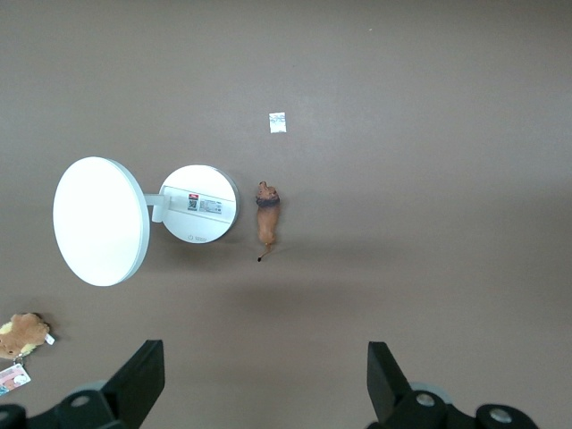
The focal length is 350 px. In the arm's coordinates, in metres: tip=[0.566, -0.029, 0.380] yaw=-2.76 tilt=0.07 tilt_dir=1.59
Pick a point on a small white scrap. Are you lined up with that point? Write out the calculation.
Small white scrap: pixel (278, 122)
Going straight down, the gripper lands at: (288, 221)
Offset right in the picture ≈ -0.012 m
Offset up in the picture ≈ 0.152 m
Picture right, in the arm's axes = (cos(yaw), sin(yaw)) = (cos(-2.76), sin(-2.76)) = (-0.928, -0.372)
Picture up, in the arm's axes = (-sin(yaw), cos(yaw)) = (0.372, -0.928)
Move = offset right × picture right + offset up × picture up = -0.012 × (-0.928, -0.372) + 0.152 × (0.372, -0.928) = (0.068, -0.137) m
New position = tip + move = (0.566, -0.029) + (0.068, -0.137) = (0.634, -0.166) m
Distance to move = √(0.068² + (-0.137)²) = 0.153 m
Lined up (within 0.02 m)? 0.153 ≥ 0.02, so no
